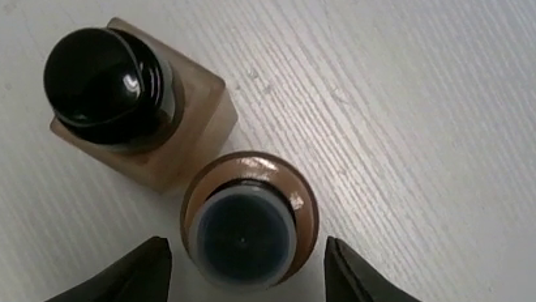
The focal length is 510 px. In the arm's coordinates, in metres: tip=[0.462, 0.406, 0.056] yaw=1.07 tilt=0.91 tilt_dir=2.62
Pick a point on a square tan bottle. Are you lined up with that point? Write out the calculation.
Square tan bottle: pixel (132, 101)
Going straight down, the gripper lands at: (246, 250)
Gap right in the image ~ -0.018 m
Gap up in the image ~ 0.030 m
Image right, in the arm's axes = (cos(yaw), sin(yaw)) = (cos(1.07), sin(1.07)) = (0.480, 0.877)
Image up, in the arm's axes = (-sin(yaw), cos(yaw)) = (-0.877, 0.480)
Move = gap right * image right + gap up * image up = -0.018 * (0.480, 0.877) + 0.030 * (-0.877, 0.480) = (-0.035, -0.001) m
Target = tip + move = (0.462, 0.406) + (-0.035, -0.001) = (0.427, 0.405) m
Distance to move = sqrt((-0.035)**2 + (-0.001)**2) = 0.035 m
Lined up (within 0.02 m)? 0.035 >= 0.02, so no
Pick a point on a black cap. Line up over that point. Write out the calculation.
Black cap: pixel (106, 80)
Going straight down, the gripper lands at: (246, 250)
Gap right in the image ~ -0.022 m
Gap up in the image ~ 0.034 m
Image right, in the arm's axes = (cos(yaw), sin(yaw)) = (cos(1.07), sin(1.07)) = (0.480, 0.877)
Image up, in the arm's axes = (-sin(yaw), cos(yaw)) = (-0.877, 0.480)
Move = gap right * image right + gap up * image up = -0.022 * (0.480, 0.877) + 0.034 * (-0.877, 0.480) = (-0.040, -0.003) m
Target = tip + move = (0.462, 0.406) + (-0.040, -0.003) = (0.422, 0.403) m
Distance to move = sqrt((-0.040)**2 + (-0.003)**2) = 0.040 m
Already lined up (within 0.02 m)? 0.040 >= 0.02, so no
